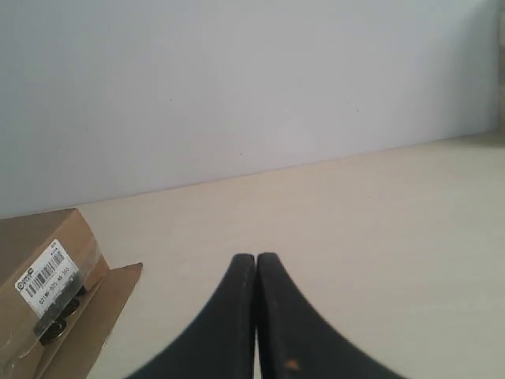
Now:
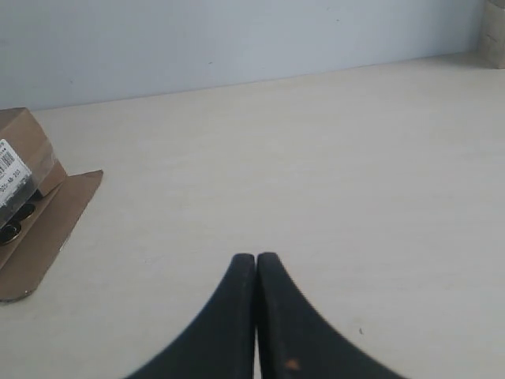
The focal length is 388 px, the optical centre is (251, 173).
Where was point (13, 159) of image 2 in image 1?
[62, 258]
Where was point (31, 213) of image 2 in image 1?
[76, 309]
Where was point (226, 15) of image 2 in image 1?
[254, 112]
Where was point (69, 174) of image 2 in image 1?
[111, 267]
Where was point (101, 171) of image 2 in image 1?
[140, 264]
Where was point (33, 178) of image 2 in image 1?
[79, 274]
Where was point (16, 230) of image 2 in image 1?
[62, 327]
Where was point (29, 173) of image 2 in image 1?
[76, 270]
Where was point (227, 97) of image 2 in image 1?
[258, 185]
